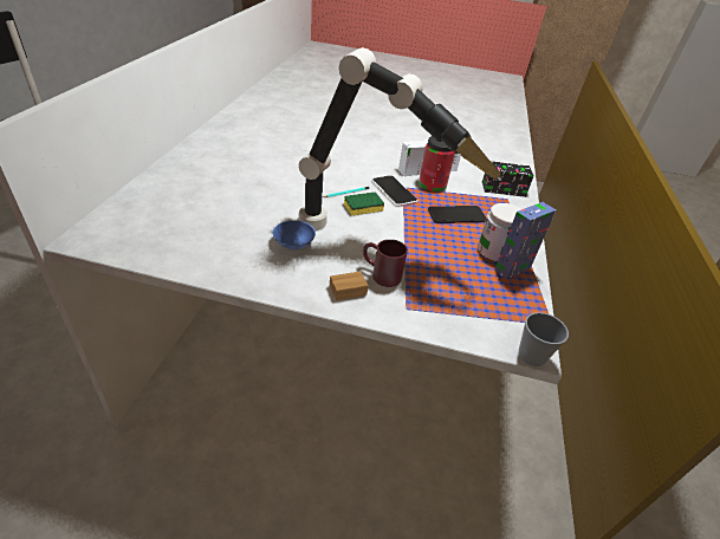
distance camera to the cup at (544, 330) (cm) = 90.1
the mug at (384, 265) camera depth (cm) = 98.1
nearer of the point at (560, 235) and the point at (309, 318) = point at (309, 318)
the point at (294, 228) depth estimate (cm) = 112.5
spatial distance the mug at (384, 265) to the cup at (544, 330) (cm) = 34.1
estimated 3D distance, the box at (524, 239) to the point at (500, 239) (cm) = 7.9
